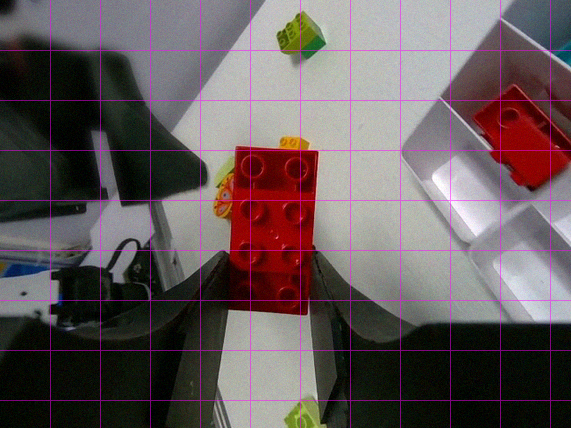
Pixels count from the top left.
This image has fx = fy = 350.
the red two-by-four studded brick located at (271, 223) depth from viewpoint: 5.2 in
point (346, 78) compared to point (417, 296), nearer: point (417, 296)
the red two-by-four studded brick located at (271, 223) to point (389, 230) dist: 9.5 in
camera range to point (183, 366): 3.0 in
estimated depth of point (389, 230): 13.6 in
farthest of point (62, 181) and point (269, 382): point (269, 382)
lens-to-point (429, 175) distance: 12.7 in
